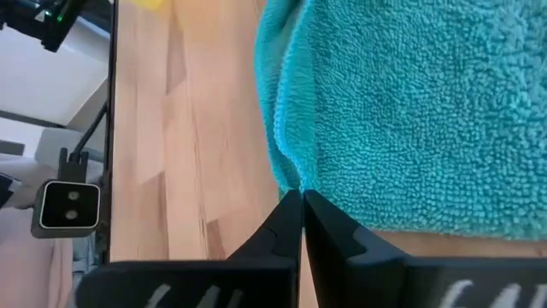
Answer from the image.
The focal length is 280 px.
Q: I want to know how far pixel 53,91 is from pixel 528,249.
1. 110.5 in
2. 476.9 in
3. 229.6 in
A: 1.
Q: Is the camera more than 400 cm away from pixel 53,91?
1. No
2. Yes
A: 1.
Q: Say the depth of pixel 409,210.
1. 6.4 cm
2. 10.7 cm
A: 2.
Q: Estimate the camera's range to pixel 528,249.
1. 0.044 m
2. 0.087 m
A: 2.
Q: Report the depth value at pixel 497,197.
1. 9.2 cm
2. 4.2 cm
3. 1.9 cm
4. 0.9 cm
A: 1.
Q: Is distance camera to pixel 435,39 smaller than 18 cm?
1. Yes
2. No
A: 1.
